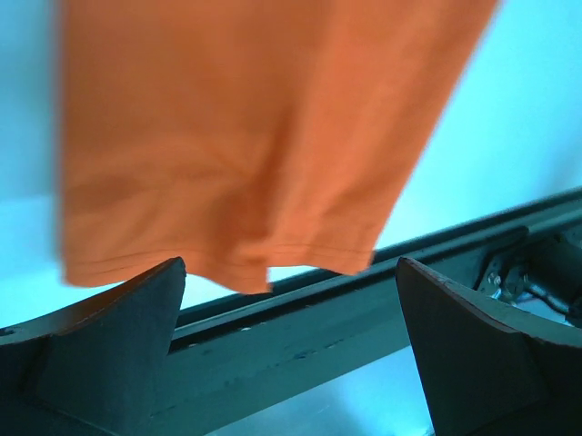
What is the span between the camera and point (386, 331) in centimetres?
36.5

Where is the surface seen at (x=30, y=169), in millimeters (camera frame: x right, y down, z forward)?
(-114, -24, 156)

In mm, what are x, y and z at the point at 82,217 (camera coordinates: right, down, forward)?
(-101, -3, 173)

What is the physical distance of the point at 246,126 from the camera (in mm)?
185

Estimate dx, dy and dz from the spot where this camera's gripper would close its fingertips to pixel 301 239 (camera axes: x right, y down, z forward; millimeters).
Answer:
(9, -6, 96)

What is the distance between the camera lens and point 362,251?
27.0cm

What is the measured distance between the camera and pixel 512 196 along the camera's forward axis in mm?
337

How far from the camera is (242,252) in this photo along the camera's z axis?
0.213 m

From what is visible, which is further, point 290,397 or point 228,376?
point 290,397

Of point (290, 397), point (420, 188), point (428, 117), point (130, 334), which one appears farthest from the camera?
point (290, 397)

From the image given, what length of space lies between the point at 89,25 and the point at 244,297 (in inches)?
7.35

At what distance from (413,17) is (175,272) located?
18.0 centimetres

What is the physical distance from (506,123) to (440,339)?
9.36 inches

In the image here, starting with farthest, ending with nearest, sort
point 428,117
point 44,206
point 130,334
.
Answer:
point 428,117
point 44,206
point 130,334

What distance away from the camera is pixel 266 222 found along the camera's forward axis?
0.689ft

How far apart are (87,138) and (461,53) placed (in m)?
0.214

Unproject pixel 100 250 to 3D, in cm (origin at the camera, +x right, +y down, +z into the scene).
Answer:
(-9.8, 1.4, 18.4)

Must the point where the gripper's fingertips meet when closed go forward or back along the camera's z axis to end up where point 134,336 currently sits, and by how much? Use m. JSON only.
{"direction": "back", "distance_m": 0.046}

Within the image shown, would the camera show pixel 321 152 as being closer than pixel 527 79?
Yes

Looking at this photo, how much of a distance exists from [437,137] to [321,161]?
0.095 metres

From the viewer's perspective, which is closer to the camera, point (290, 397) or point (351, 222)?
point (351, 222)

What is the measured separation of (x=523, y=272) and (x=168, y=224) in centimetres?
39.9

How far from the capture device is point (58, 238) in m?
0.179

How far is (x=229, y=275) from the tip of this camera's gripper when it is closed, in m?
0.079

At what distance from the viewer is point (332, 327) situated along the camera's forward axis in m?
0.322

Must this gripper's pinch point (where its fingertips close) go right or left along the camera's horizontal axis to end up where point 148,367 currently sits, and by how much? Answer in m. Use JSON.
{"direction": "left", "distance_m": 0.043}

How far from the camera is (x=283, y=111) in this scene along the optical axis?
18.8 centimetres
